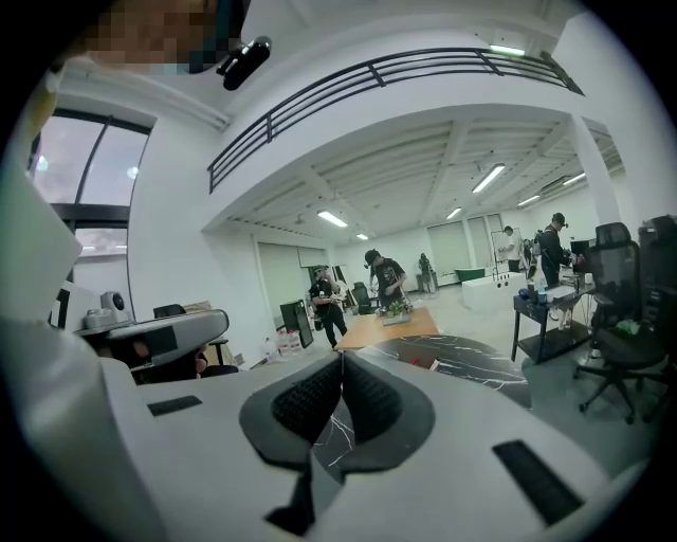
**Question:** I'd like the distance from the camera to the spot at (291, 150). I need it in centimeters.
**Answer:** 149.7 centimeters

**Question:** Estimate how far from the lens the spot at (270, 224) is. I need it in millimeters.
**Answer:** 3799 millimeters

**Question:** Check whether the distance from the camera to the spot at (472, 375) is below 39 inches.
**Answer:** yes

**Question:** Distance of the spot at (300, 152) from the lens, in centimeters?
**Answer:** 145.9 centimeters

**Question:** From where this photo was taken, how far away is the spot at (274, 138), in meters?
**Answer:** 1.797 meters

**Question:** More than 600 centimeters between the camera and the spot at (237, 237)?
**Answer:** no

